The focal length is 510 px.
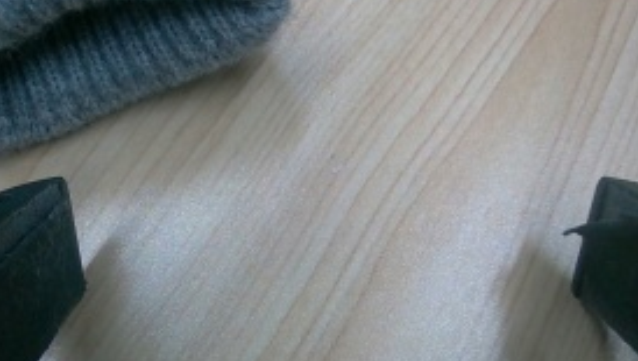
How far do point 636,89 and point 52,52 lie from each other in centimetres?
12.8

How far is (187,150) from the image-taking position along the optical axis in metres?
0.107

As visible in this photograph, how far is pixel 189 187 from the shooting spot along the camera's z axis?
104 millimetres

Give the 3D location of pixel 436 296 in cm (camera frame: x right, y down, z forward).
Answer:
(2.3, 2.3, 9.8)

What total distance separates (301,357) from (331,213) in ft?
0.096

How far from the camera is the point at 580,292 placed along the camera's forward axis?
96 millimetres

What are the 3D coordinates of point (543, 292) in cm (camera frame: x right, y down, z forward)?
(4.4, 2.2, 10.0)

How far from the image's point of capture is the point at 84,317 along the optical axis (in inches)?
3.60

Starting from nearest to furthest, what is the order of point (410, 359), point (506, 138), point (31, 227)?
1. point (31, 227)
2. point (410, 359)
3. point (506, 138)

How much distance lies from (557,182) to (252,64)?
0.235 ft

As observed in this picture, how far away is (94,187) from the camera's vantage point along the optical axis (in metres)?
0.102

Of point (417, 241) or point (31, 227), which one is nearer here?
point (31, 227)

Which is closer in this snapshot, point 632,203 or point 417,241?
point 632,203

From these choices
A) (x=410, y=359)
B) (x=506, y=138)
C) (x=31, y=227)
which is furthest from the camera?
(x=506, y=138)

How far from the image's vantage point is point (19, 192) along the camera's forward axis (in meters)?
0.075

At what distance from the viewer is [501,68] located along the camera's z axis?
0.397 ft

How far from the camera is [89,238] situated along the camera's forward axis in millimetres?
98

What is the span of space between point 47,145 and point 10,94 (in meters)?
0.013

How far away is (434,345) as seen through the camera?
0.094 meters

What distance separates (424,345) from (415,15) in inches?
3.07

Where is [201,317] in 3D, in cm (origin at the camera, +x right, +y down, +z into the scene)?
(-2.2, 2.6, 9.3)
